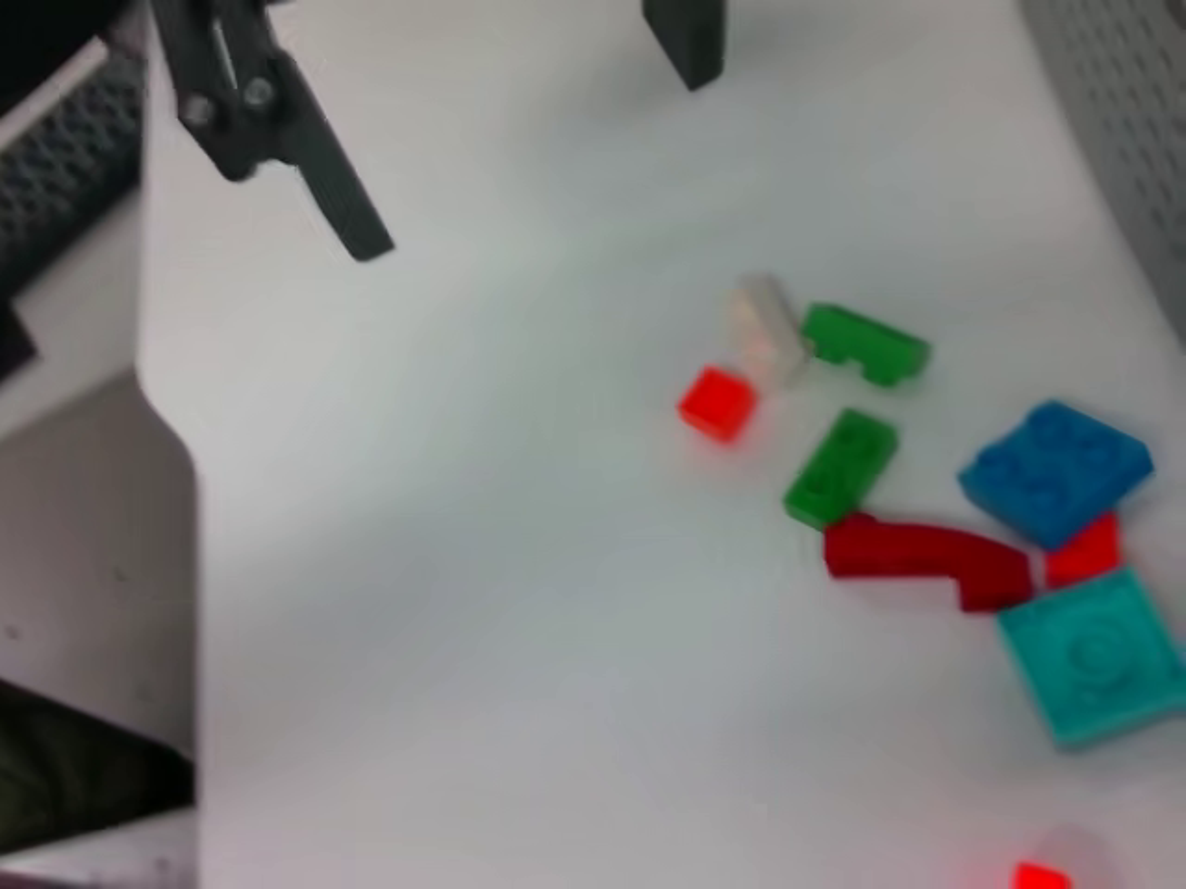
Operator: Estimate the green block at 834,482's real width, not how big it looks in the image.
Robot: 1.7 cm
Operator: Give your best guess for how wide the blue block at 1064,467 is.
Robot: 3.4 cm
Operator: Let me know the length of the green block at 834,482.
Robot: 3.4 cm
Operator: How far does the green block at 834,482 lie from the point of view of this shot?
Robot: 29.3 cm
